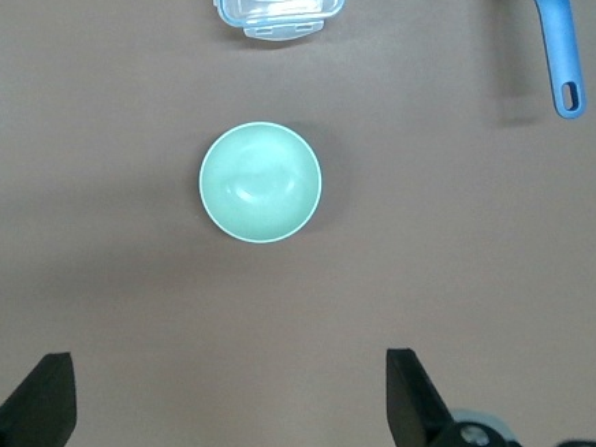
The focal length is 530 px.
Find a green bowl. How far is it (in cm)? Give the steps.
Position in the image: (260, 182)
Opposite edges: (200, 182), (321, 182)
Size in pixels = 321 - 200 = 121 px
Real size ≈ 14.0 cm
Distance = focal length · real size / size in pixels = 530 · 14.0 / 121 = 61.3 cm
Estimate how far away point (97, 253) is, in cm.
64.5
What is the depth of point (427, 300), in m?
0.646
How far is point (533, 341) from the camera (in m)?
0.651
